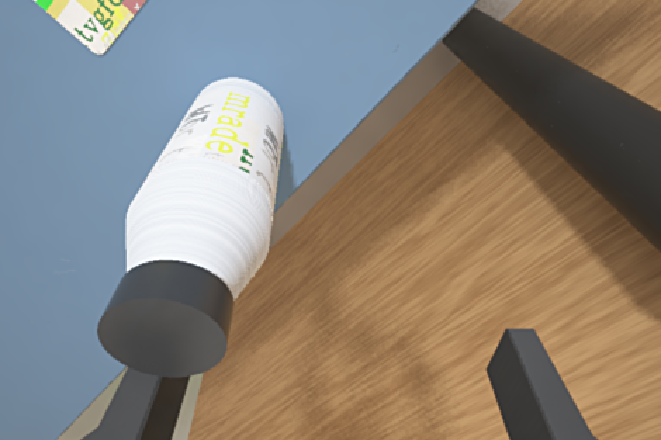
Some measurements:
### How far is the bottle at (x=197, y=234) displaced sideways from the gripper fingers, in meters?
Left: 0.040 meters.

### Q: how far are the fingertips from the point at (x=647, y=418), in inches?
Roughly 13.9 inches.

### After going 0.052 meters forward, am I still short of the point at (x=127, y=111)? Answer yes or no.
Yes.

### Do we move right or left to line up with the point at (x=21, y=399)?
Left.

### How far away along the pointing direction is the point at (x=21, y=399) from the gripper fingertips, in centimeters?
Roughly 9.8 centimeters.

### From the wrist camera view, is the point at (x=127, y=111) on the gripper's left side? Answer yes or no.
Yes.

